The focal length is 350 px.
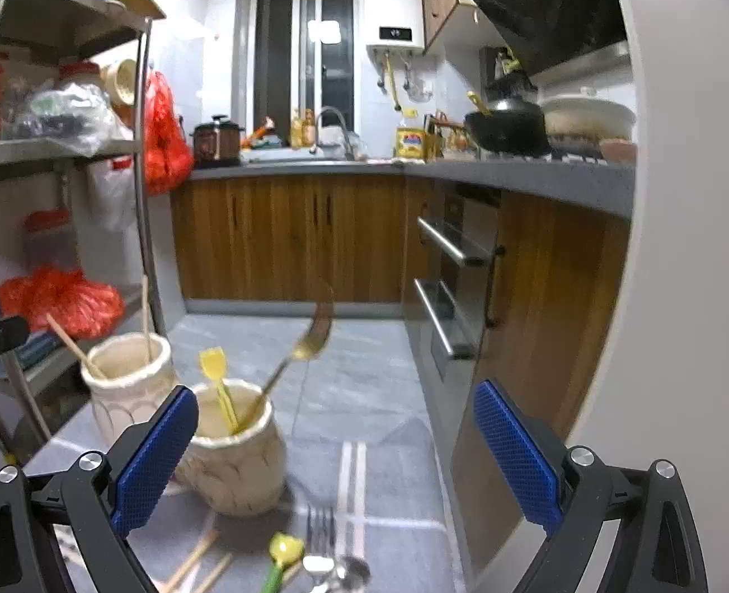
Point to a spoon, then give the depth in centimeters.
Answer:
(353,573), 19.6 centimeters

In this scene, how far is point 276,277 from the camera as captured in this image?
1691 millimetres

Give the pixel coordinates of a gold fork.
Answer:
[314,335]

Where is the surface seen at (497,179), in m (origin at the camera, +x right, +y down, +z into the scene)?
(0.208, -0.178, 0.484)

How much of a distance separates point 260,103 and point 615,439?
2.43 meters

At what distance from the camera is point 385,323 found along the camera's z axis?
1.75 m

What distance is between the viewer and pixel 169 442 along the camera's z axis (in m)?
0.08

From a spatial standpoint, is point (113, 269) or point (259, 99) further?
point (259, 99)

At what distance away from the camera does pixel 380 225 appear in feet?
5.29

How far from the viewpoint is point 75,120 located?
43.8 cm

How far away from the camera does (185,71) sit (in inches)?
57.28

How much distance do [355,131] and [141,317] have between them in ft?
5.28

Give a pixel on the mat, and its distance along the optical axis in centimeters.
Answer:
(393,508), 25.8 centimeters

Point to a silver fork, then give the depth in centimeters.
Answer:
[321, 531], 23.3 centimeters

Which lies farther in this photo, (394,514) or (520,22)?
(520,22)

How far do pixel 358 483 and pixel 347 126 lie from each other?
7.016 feet

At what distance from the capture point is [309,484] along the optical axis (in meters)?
0.28

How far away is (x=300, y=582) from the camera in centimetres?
18.5

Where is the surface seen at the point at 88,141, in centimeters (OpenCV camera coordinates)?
(-58.0, -33.2, 50.1)

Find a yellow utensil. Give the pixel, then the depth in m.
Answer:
(216, 376), 0.260 m

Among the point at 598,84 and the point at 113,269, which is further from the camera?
the point at 113,269

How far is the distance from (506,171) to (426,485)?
1.364 feet

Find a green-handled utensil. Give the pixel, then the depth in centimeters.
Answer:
(276, 576), 18.3 centimeters
